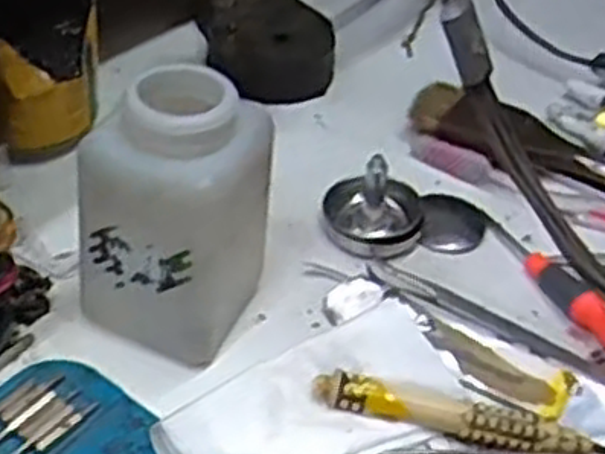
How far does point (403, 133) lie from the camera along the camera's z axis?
1.489ft

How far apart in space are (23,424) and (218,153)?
10.8cm

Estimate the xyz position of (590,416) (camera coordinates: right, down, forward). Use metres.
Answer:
(0.099, 0.065, 0.339)

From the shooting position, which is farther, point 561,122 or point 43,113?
point 561,122

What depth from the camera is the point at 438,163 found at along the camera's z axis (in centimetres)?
44.5

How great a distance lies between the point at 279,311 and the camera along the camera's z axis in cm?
36.8

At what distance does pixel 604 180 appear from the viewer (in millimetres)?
437

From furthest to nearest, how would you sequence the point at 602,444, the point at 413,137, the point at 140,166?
the point at 413,137 → the point at 602,444 → the point at 140,166

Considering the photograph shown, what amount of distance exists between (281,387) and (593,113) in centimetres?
23.8

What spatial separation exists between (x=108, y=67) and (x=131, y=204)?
22.3cm

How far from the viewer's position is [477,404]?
0.328 m

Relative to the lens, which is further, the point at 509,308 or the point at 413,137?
the point at 413,137

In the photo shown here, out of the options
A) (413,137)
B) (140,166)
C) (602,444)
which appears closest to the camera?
(140,166)

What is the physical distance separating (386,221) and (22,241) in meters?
0.149

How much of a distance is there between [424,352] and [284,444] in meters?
0.063

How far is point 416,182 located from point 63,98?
161mm

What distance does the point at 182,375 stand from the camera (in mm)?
341

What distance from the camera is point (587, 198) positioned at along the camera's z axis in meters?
0.432

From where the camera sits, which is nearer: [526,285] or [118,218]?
[118,218]

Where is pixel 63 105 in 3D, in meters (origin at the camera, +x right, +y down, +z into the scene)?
(-0.099, -0.050, 0.398)

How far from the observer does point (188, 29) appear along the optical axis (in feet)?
1.667

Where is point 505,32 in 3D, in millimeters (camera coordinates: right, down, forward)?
(108, -104, 526)

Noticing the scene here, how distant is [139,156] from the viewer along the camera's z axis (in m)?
0.297
